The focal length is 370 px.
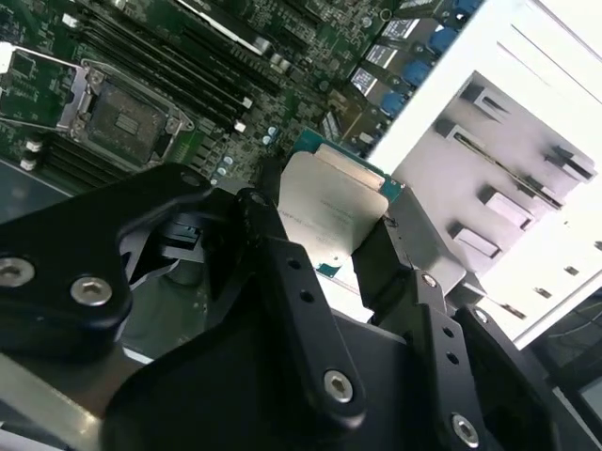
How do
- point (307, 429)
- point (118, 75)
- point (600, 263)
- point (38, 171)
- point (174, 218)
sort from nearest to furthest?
point (307, 429), point (174, 218), point (118, 75), point (38, 171), point (600, 263)

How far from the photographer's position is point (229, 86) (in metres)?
0.318

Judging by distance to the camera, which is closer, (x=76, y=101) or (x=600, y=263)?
(x=76, y=101)

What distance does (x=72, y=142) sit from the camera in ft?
1.117

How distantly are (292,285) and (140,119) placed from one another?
0.306 metres

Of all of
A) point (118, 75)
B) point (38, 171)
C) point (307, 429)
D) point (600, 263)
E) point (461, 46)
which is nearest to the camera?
point (307, 429)

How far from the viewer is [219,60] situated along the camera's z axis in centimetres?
30.9

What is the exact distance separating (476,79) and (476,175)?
9.3 cm

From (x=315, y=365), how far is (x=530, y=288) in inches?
18.60

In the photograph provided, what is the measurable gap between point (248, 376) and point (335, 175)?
0.280 feet

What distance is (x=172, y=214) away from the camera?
96mm

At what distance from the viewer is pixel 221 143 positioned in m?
0.342

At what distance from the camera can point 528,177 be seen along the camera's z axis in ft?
1.206

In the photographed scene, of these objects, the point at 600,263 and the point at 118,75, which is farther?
the point at 600,263

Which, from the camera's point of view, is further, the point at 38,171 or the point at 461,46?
the point at 38,171

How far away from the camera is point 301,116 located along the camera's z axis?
1.087 feet

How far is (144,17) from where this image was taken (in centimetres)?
29.5

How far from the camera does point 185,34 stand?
0.983 feet

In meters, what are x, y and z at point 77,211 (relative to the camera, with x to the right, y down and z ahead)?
(-0.046, -0.002, 0.076)

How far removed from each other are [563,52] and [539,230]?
0.595ft

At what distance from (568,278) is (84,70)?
0.547 metres

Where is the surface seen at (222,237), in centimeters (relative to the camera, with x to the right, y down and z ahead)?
(-2.2, 0.4, 10.7)

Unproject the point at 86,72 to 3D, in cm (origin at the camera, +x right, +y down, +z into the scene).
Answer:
(-17.7, -12.5, 30.6)
